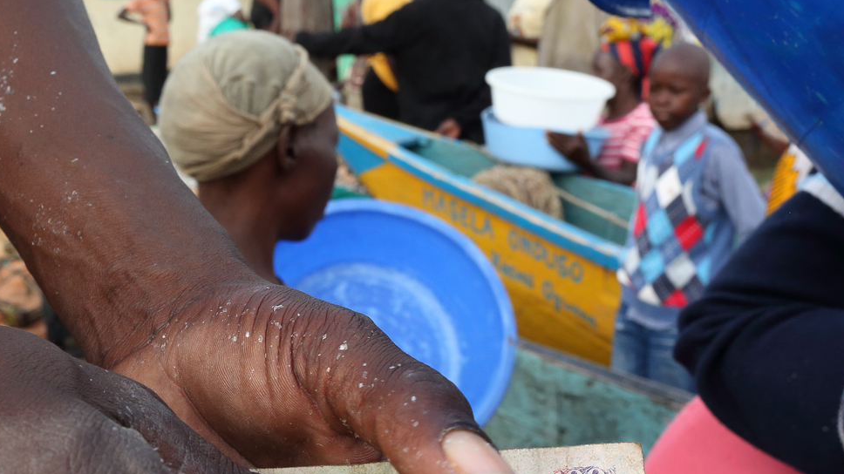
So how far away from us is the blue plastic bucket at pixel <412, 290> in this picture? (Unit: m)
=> 1.737 m
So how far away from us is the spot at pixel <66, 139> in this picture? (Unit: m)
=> 0.695 m
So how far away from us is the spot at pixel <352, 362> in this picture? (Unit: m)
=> 0.591 m
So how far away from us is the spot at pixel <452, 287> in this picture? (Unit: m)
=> 1.711 m
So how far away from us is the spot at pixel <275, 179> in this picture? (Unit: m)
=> 1.599 m
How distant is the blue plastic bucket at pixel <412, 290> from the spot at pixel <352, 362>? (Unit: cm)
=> 116.2 cm
